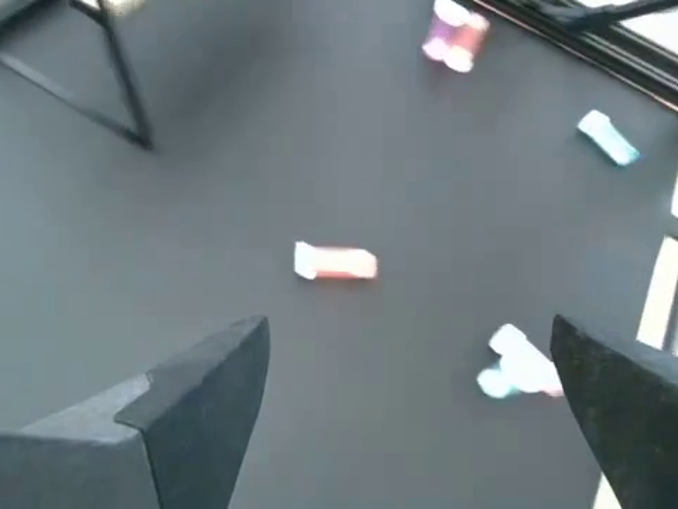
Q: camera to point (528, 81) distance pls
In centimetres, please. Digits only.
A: 56.5
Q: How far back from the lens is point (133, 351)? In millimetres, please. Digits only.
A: 358
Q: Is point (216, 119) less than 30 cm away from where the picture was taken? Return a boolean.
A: false
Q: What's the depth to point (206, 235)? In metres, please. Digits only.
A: 0.409
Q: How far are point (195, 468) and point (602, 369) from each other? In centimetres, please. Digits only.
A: 7.3
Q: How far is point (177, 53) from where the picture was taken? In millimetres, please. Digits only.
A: 494
